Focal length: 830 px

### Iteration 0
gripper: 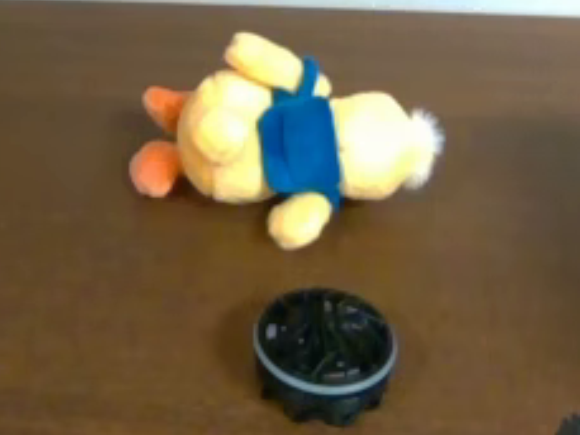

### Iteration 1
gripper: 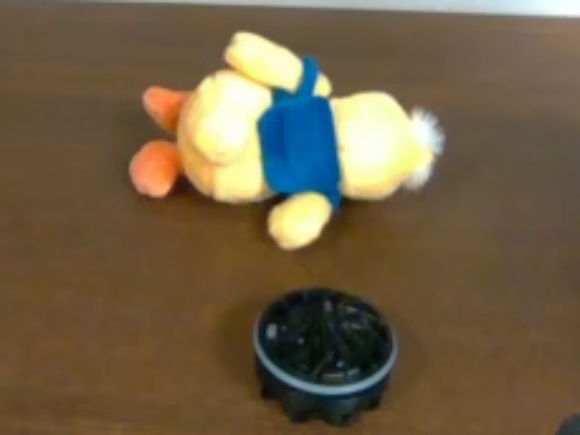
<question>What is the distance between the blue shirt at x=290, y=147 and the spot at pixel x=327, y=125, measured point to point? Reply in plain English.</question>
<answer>It's about 0.020 m.</answer>
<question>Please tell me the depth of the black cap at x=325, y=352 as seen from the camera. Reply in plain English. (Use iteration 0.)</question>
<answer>Maybe 0.309 m.</answer>
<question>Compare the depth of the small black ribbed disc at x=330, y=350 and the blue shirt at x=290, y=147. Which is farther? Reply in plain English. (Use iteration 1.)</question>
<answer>I'd go with the blue shirt.</answer>
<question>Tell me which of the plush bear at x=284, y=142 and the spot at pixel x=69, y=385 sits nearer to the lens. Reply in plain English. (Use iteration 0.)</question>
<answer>The spot at pixel x=69, y=385, I think.</answer>
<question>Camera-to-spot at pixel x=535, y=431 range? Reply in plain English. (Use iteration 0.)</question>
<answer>The spot at pixel x=535, y=431 sits about 0.313 m away.</answer>
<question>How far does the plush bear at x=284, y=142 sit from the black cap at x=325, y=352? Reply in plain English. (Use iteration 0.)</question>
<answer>I'd say 0.108 m.</answer>
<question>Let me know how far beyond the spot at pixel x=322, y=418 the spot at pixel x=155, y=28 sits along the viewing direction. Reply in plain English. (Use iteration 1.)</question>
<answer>0.261 m.</answer>
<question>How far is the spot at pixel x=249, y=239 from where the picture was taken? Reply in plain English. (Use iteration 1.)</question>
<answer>0.389 m from the camera.</answer>
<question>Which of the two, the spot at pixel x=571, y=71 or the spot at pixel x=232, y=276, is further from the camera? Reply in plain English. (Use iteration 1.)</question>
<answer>I think the spot at pixel x=571, y=71.</answer>
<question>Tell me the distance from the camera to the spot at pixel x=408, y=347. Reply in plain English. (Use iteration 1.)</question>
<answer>Approximately 0.341 m.</answer>
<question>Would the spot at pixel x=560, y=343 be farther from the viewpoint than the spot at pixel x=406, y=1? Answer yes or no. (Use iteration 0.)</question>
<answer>no</answer>
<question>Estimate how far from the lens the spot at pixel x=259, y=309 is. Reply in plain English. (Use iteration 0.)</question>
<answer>Approximately 0.353 m.</answer>
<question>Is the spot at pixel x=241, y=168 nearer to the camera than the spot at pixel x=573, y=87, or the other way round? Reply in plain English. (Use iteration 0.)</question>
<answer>That's the spot at pixel x=241, y=168.</answer>
